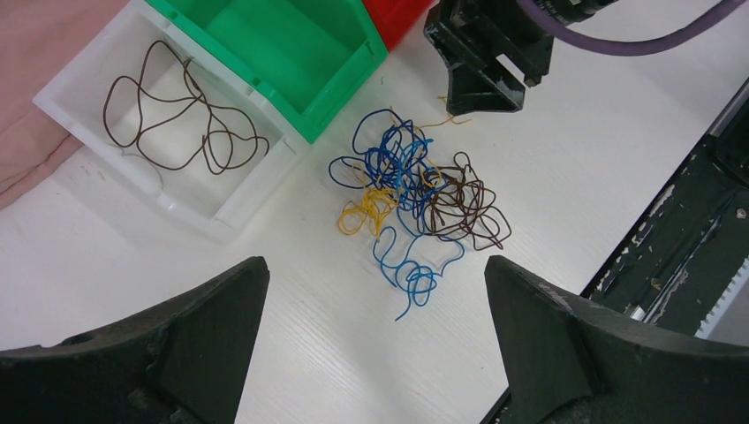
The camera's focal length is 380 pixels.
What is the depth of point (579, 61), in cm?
42.5
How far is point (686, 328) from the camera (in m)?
0.401
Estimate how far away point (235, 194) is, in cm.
34.3
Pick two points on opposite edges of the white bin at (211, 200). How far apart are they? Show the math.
Physical size ≈ 11.9 cm
Edge pixels: (127, 177), (221, 64)
Size in the image = √((221 − 127)² + (177 − 64)²) = 147 px
